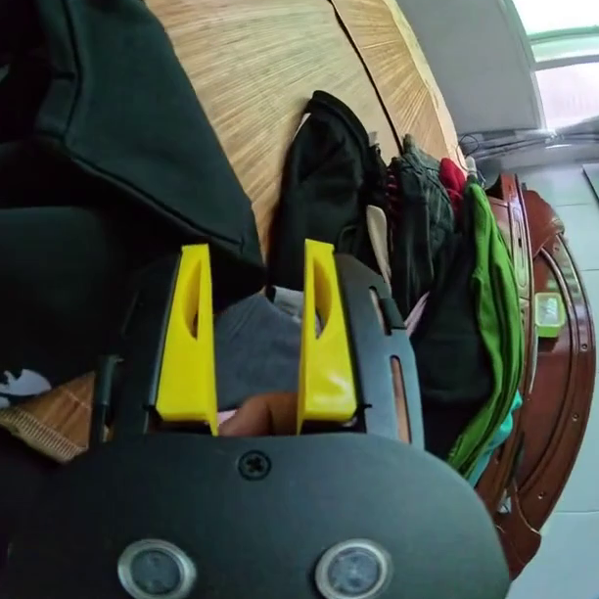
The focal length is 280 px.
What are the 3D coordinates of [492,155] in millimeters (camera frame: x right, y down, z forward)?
(1611, -1080, 1741)

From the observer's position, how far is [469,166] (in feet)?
4.797

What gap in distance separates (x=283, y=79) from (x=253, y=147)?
0.441 ft

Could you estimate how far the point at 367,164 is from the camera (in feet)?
1.356

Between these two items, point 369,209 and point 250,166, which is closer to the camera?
point 250,166

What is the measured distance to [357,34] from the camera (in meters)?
0.465

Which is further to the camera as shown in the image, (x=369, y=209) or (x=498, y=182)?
(x=498, y=182)

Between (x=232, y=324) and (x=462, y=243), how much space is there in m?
0.458

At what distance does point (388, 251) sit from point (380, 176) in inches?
4.92

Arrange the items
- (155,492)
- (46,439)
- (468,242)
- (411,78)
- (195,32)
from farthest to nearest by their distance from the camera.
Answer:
(411,78)
(468,242)
(195,32)
(46,439)
(155,492)

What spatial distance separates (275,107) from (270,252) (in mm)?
191

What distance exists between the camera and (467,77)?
4.646 feet

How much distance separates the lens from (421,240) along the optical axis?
434 mm

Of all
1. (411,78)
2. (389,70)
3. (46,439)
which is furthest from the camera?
(411,78)

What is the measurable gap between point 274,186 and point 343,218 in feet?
0.385

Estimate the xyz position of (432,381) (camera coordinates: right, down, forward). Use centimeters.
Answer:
(18.8, 11.7, 36.4)

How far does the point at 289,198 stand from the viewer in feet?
1.009

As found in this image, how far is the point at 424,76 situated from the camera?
91.1 centimetres

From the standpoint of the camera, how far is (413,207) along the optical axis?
42.4 cm

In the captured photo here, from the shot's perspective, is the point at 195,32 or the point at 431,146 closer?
the point at 195,32

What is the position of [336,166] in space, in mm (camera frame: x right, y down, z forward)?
(53, -177, 345)

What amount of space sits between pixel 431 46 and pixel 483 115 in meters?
0.669

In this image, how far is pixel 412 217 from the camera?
0.426 meters
